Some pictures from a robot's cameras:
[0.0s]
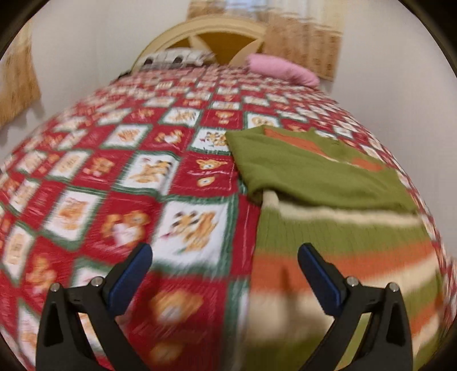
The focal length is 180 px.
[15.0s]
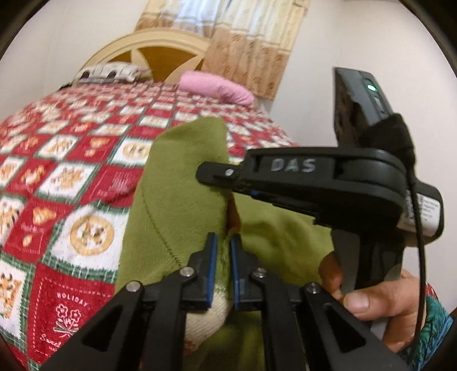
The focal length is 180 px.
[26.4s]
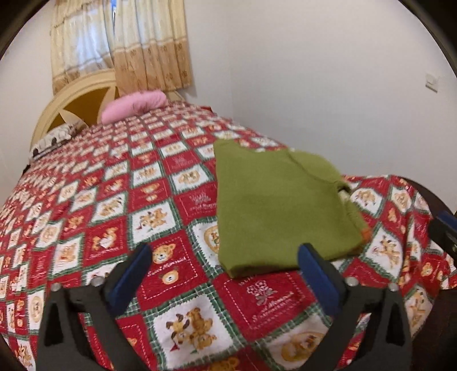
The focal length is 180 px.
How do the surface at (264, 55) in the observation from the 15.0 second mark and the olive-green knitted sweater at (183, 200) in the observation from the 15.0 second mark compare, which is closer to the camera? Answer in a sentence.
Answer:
Comparing the surface at (264, 55) in the observation from the 15.0 second mark and the olive-green knitted sweater at (183, 200) in the observation from the 15.0 second mark, the smaller distance from the camera belongs to the olive-green knitted sweater at (183, 200) in the observation from the 15.0 second mark.
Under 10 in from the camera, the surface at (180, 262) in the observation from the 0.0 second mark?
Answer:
Yes.
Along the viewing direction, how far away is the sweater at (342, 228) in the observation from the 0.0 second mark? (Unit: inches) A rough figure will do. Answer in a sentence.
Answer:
The distance between the lens and the sweater at (342, 228) in the observation from the 0.0 second mark is 7 in.
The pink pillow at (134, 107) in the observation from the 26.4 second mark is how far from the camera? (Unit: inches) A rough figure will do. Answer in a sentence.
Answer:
From where the picture was taken, the pink pillow at (134, 107) in the observation from the 26.4 second mark is about 41 in away.
